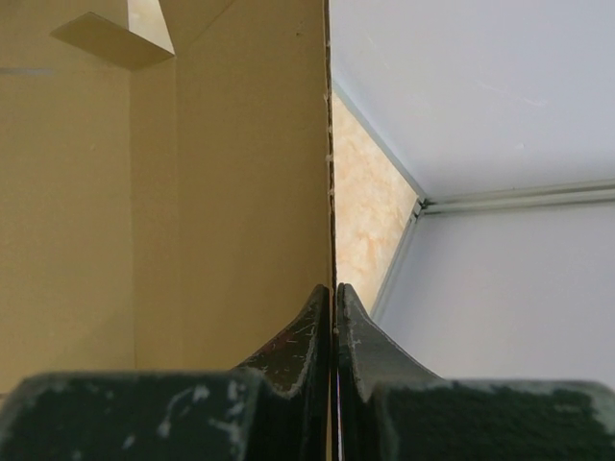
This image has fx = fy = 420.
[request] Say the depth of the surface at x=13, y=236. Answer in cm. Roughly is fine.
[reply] Looks like 31 centimeters.
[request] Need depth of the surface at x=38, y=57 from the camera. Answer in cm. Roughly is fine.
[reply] I'd estimate 32 centimeters.
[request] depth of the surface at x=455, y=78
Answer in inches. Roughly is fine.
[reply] 23 inches, roughly.
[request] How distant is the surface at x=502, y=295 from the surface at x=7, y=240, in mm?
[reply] roughly 623 millimeters
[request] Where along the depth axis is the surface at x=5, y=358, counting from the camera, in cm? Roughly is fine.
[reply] The surface at x=5, y=358 sits about 30 centimeters away.
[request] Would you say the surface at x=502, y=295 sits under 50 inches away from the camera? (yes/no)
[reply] Yes.
